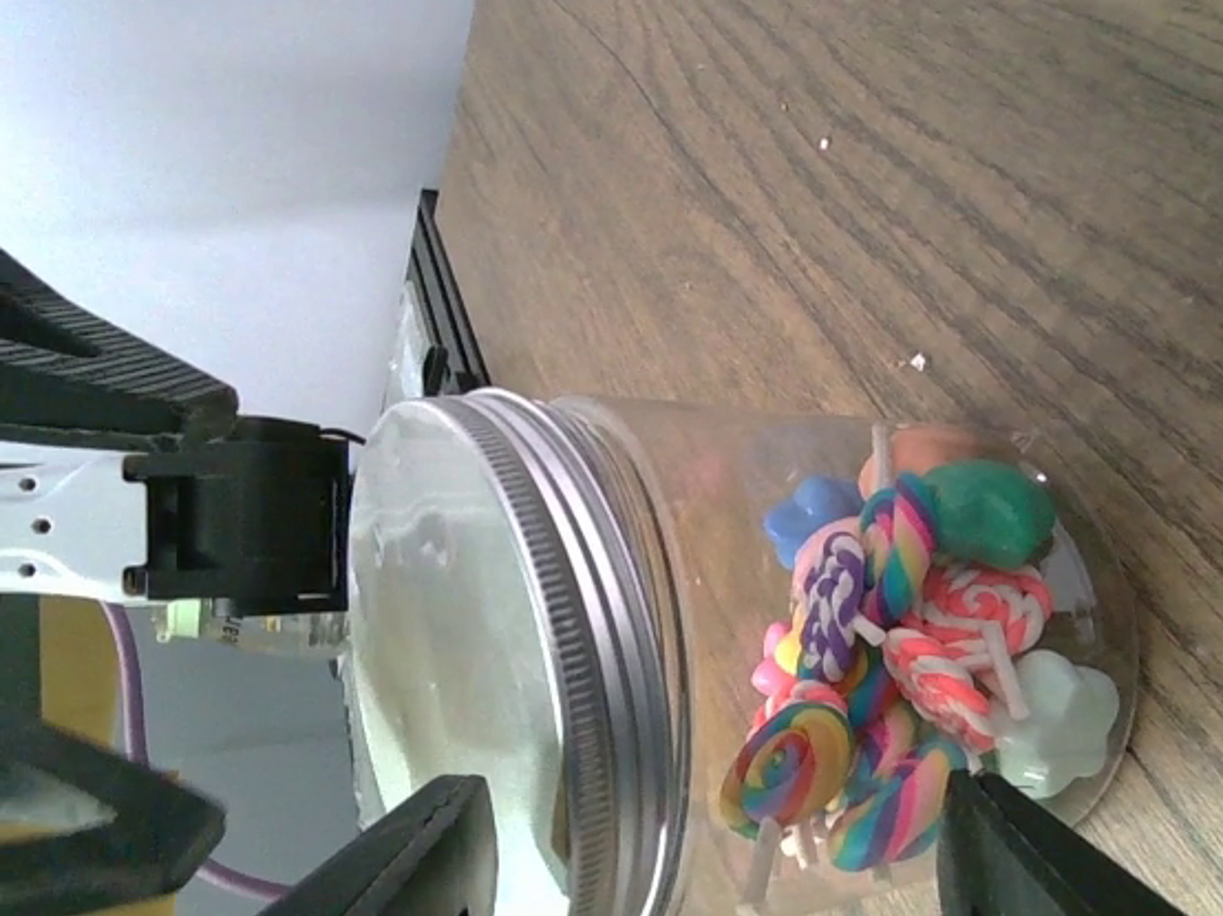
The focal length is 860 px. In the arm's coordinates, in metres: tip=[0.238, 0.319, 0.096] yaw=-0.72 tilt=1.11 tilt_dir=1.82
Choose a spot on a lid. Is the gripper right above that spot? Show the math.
Lid: pixel (508, 667)
Where the gripper would land: (1092, 766)
Error right in the image: about -0.017 m
Error up in the image: about 0.016 m
Image right, in the arm's axes = (cos(yaw), sin(yaw)) = (cos(-0.72), sin(-0.72)) = (0.752, -0.659)
Image up, in the arm's axes = (-sin(yaw), cos(yaw)) = (0.659, 0.752)
Move = error right * image right + error up * image up = -0.017 * (0.752, -0.659) + 0.016 * (0.659, 0.752) = (-0.002, 0.023) m
Target = tip + move = (0.238, 0.319) + (-0.002, 0.023) = (0.236, 0.342) m
Length of the move = sqrt((-0.002)^2 + 0.023^2) = 0.023 m
Lined up (within 0.02 m)? 0.023 >= 0.02, so no
